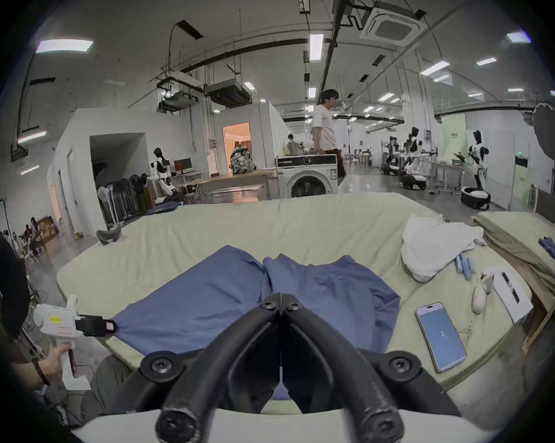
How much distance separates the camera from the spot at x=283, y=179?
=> About 1.649 meters.
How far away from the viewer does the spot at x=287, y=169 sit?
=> About 1.607 meters.
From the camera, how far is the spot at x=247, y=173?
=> About 1.573 meters.
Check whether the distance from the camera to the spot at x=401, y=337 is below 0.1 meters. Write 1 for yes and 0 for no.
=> 0
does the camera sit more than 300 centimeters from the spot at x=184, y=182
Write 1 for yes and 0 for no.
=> 1
